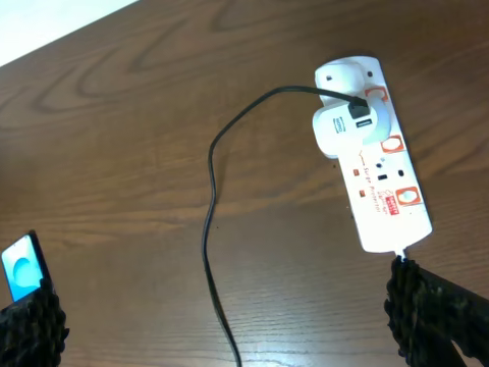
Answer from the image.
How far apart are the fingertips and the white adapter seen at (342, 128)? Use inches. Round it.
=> 11
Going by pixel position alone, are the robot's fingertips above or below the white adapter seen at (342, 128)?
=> below
